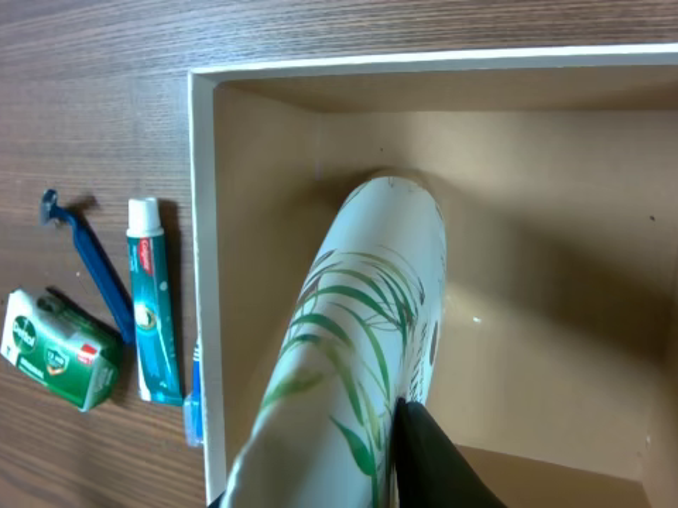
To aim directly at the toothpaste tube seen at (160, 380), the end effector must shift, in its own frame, down.
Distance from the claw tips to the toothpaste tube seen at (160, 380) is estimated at 0.265 metres.
